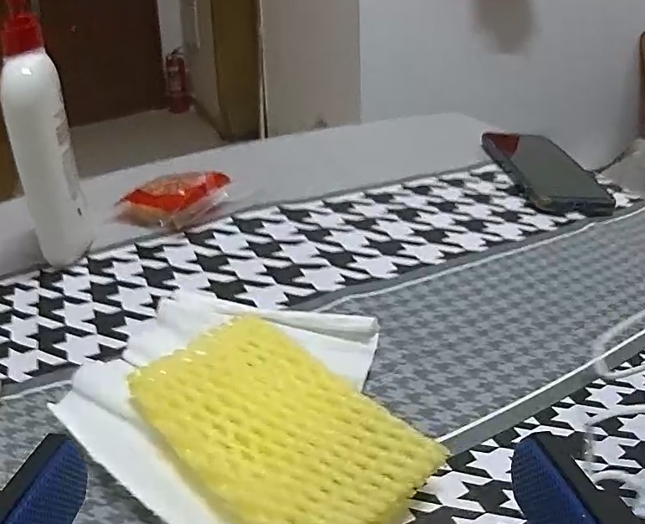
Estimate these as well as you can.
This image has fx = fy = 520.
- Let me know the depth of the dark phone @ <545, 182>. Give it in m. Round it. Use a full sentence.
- Looking through the camera, the dark phone @ <545, 182> is about 0.40 m away.
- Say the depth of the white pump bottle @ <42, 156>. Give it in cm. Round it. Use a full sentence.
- The depth of the white pump bottle @ <42, 156> is 29 cm.
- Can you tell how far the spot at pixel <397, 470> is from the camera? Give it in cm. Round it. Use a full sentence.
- Relative to the camera, the spot at pixel <397, 470> sits at a depth of 16 cm.
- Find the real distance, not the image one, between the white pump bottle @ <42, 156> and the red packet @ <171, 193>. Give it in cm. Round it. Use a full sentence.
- In the real scene, the white pump bottle @ <42, 156> and the red packet @ <171, 193> are separated by 10 cm, point to point.
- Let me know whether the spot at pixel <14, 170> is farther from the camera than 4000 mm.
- no
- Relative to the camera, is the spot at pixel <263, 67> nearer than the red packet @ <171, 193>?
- no
